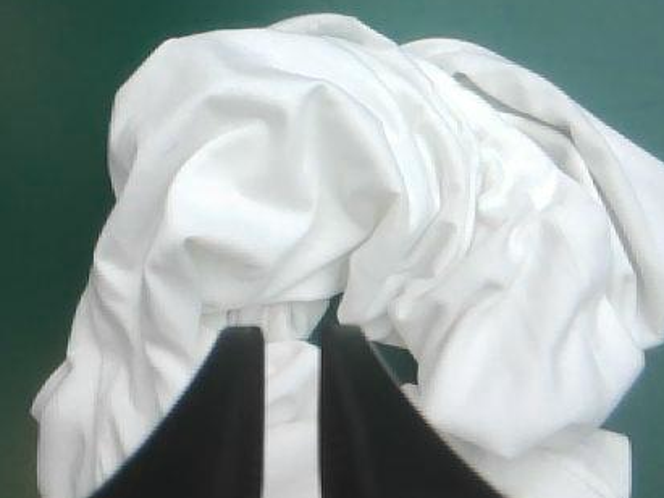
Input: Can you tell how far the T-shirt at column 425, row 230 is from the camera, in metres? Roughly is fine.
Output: around 0.35 metres
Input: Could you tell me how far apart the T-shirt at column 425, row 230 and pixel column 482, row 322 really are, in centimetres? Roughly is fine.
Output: around 5 centimetres
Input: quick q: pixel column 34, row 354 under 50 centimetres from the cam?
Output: yes
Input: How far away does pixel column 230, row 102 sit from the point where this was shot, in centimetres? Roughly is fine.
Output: around 32 centimetres
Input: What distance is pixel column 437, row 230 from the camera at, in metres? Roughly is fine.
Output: around 0.35 metres
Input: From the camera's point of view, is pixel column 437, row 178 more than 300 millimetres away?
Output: yes
